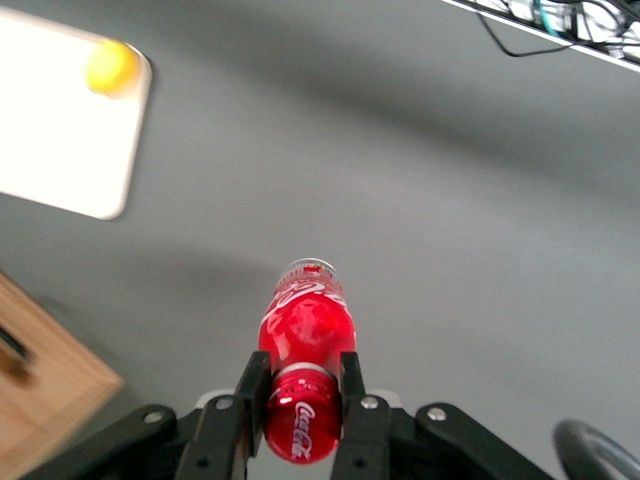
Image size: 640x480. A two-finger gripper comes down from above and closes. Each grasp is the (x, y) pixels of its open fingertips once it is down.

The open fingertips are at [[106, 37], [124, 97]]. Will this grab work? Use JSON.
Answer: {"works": true}

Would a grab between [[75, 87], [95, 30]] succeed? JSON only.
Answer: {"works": false, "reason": "slips"}

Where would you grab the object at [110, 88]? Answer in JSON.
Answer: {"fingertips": [[102, 38], [123, 97]]}

